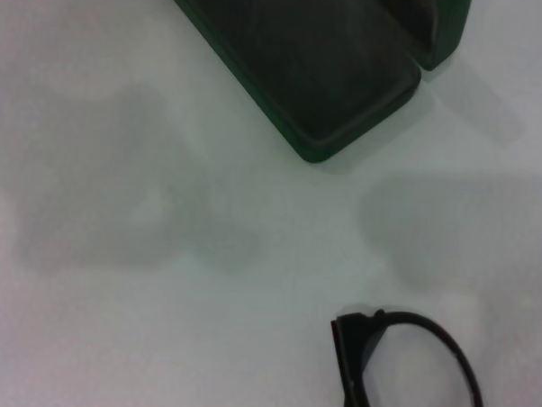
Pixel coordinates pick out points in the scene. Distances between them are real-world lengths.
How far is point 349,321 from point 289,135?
0.087 metres

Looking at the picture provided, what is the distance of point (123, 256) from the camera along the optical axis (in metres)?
0.244

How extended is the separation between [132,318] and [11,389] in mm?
55

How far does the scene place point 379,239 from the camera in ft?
0.810

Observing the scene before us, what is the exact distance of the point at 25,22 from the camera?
274 millimetres

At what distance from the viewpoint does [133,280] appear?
0.790 ft

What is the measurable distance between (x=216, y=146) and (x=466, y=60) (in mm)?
132

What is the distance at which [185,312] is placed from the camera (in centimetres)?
23.7

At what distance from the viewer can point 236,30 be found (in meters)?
0.254

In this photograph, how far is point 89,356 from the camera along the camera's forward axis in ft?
0.759

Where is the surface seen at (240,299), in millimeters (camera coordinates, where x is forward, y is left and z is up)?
(239, 13, -42)

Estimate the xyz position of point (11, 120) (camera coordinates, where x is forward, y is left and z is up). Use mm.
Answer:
(258, 121, 39)

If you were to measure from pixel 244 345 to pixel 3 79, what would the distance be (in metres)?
0.169

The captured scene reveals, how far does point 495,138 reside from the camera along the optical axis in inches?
10.27

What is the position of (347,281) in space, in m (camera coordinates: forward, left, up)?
(0.241, -0.034, -0.035)

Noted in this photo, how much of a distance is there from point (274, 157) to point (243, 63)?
0.045m

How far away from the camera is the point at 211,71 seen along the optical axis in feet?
0.884

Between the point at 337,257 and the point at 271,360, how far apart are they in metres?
0.053
